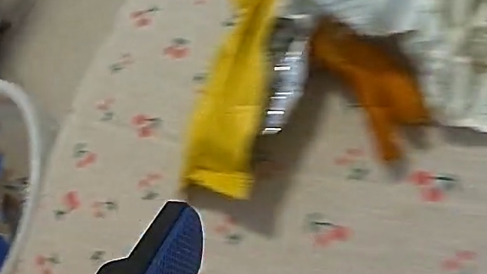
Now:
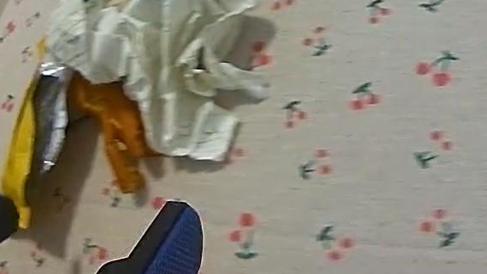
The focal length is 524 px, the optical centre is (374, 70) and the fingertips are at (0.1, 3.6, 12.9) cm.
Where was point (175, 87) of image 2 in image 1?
[465, 50]
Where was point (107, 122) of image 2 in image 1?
[368, 81]
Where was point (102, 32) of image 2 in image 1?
out of view
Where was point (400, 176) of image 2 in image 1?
out of view
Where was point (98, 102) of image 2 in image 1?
[347, 58]
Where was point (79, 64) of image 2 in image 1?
[347, 10]
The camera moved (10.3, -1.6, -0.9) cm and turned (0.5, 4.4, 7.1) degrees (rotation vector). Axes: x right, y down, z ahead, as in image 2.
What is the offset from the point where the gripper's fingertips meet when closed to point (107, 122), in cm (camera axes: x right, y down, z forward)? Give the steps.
Match in image 1: (368, 81)
Lens distortion: too large to triangulate
Depth by eye: about 21.5 cm
Right of the camera: about -12.1 cm
Down from the camera: about 2.4 cm
From the fingertips = (right, down, depth) - fingertips = (-12.1, 2.4, 21.5) - (0.1, 3.6, 12.9) = (-12.2, -1.2, 8.6) cm
Between the fingers? no
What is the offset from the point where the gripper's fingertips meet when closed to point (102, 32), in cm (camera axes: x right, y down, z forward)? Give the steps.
Match in image 1: out of view, so can't triangulate
Depth by eye: about 20.3 cm
Right of the camera: about -11.7 cm
Down from the camera: about -1.6 cm
From the fingertips = (right, down, depth) - fingertips = (-11.7, -1.6, 20.3) - (0.1, 3.6, 12.9) = (-11.8, -5.2, 7.4) cm
Between the fingers? no
